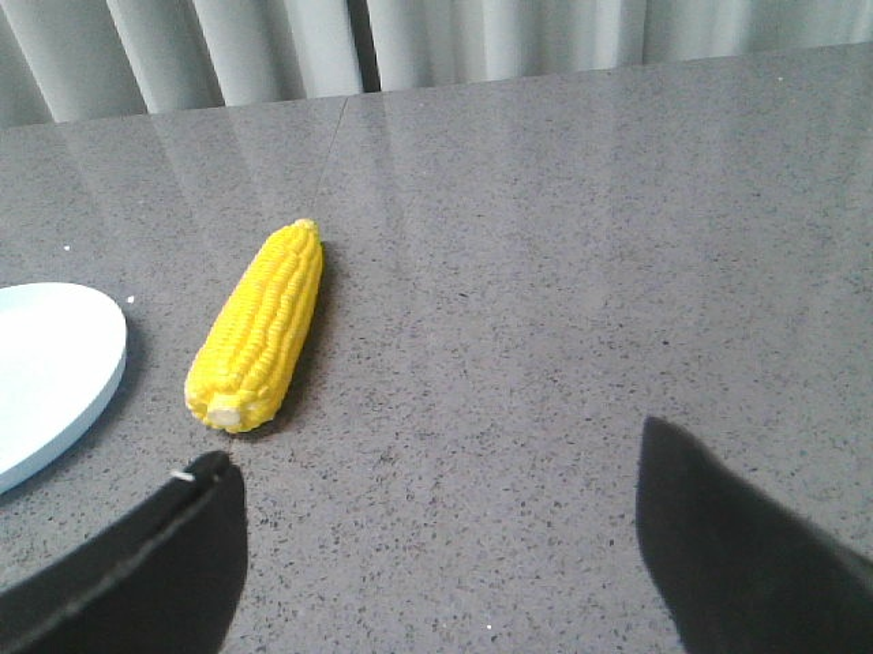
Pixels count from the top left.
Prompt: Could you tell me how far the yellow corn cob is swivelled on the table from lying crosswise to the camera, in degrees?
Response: 80°

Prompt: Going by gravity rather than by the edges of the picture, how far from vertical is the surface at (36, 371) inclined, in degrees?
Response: 88°

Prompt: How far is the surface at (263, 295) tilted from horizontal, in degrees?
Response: 11°

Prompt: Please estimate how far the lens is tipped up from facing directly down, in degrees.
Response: 49°

